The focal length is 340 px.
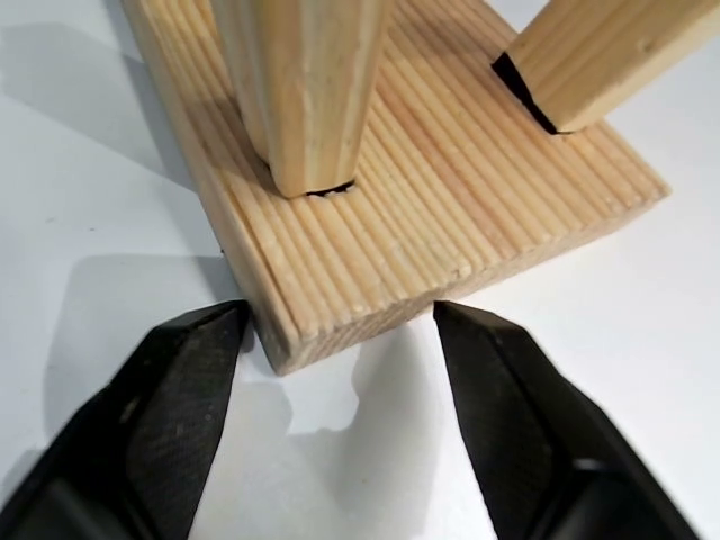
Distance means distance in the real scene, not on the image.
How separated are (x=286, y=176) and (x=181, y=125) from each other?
0.165 ft

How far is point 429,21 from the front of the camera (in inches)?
5.71

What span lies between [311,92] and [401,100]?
0.065 m

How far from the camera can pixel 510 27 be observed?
15.3cm

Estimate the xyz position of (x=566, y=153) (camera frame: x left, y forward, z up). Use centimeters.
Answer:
(-7.9, 12.5, 5.0)

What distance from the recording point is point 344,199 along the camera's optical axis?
98 millimetres

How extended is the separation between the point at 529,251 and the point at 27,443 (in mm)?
146

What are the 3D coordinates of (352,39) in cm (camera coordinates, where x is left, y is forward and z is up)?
(0.0, 6.2, 4.5)

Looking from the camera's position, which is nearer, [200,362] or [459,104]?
[200,362]

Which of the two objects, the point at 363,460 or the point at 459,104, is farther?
the point at 459,104

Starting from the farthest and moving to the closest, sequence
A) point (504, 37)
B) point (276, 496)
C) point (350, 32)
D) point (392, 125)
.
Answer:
point (504, 37) → point (392, 125) → point (276, 496) → point (350, 32)

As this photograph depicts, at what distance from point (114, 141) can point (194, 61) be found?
42mm

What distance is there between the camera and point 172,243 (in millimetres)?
111

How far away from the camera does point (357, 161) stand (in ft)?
0.316

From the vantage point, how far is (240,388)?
0.325 ft

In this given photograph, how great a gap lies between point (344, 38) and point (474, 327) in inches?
2.45

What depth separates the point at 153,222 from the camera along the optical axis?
113 mm

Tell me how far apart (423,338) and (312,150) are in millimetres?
70

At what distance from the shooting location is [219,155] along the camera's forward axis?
0.314ft

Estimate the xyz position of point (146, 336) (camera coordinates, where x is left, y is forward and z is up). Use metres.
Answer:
(0.040, 0.067, -0.009)

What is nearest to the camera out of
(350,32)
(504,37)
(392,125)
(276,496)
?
(350,32)

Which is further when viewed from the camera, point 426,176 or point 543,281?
point 543,281

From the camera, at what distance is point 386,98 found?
0.120 m
